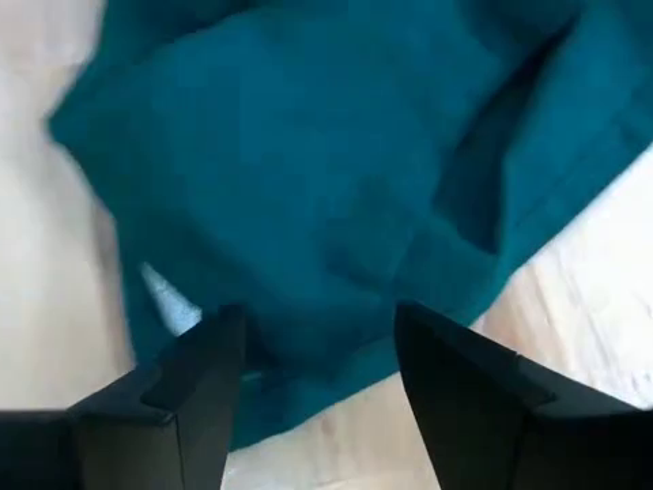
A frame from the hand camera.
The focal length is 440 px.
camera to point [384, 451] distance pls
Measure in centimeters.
12.3 centimeters from the camera.
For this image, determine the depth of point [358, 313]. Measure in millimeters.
It's 123 millimeters away.
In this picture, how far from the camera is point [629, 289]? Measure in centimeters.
Roughly 13.8 centimeters.
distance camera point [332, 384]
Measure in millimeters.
122 millimeters, roughly.
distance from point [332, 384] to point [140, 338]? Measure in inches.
Best guess: 2.2 inches.
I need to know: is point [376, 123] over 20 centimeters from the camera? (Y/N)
N
